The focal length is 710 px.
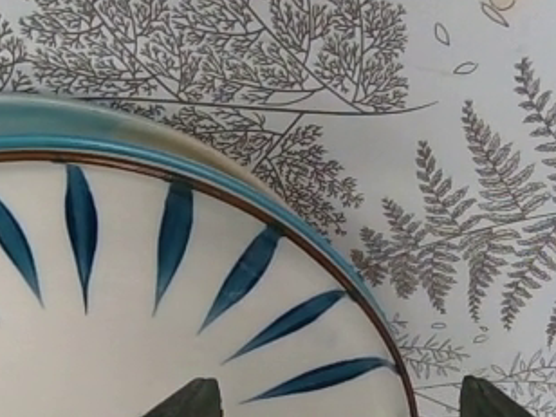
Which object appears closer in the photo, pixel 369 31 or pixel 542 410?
pixel 369 31

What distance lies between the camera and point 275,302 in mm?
206

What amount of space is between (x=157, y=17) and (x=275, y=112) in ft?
0.135

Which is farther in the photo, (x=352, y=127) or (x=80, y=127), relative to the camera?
(x=352, y=127)

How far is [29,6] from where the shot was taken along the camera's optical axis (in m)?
0.205

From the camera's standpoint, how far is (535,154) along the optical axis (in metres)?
0.220

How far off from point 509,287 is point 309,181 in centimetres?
8.0

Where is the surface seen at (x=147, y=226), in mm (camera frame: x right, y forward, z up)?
(-35, 196, -5)

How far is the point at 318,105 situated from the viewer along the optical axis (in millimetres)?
215

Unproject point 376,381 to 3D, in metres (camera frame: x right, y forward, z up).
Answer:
(0.030, 0.213, -0.053)

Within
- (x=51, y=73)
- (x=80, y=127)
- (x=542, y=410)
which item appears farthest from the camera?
(x=542, y=410)

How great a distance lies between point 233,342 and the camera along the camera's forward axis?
0.697 feet

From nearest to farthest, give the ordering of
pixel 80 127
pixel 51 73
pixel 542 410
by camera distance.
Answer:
pixel 80 127
pixel 51 73
pixel 542 410

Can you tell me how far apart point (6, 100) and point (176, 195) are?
0.166ft

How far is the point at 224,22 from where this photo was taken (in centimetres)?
20.6

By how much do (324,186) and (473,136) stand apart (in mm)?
49

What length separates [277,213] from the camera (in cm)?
18.9

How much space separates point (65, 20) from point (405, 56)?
9.4 cm

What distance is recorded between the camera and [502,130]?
0.217 m

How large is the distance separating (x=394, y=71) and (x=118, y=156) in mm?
83

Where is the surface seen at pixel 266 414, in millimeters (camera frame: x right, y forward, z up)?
(-4, 223, -66)

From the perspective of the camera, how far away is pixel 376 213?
22.7 centimetres
